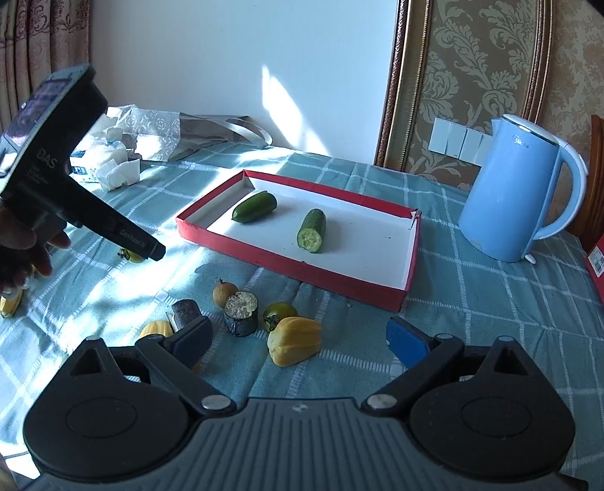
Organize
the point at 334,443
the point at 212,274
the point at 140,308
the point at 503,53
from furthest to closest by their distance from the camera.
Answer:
the point at 503,53 > the point at 212,274 > the point at 140,308 > the point at 334,443

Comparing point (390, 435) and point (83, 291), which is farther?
point (83, 291)

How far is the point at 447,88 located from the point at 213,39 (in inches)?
27.73

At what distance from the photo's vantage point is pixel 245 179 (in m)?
0.50

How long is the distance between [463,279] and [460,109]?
459mm

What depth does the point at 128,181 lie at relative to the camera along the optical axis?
49.4 centimetres

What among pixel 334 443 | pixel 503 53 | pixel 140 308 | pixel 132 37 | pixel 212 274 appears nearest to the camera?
pixel 334 443

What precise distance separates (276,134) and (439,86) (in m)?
0.51

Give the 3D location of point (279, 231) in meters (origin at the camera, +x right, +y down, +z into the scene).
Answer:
(-0.029, -0.029, 0.403)

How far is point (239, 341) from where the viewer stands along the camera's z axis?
26.6 cm

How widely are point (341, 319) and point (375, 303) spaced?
4.3 cm

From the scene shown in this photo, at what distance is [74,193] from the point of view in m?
0.12

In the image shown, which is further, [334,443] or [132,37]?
[132,37]

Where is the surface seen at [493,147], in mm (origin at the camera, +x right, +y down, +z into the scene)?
(322, -174, 366)

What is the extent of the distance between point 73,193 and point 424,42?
27.78 inches

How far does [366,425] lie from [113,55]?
1.36 m

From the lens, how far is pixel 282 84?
2.381ft

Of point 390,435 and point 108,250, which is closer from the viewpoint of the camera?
point 390,435

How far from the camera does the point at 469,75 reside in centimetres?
48.4

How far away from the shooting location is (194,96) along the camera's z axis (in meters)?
0.82

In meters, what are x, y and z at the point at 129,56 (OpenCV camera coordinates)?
(-0.668, -0.764, 0.756)

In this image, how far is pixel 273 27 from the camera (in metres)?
0.62

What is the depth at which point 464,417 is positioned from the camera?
0.149 feet
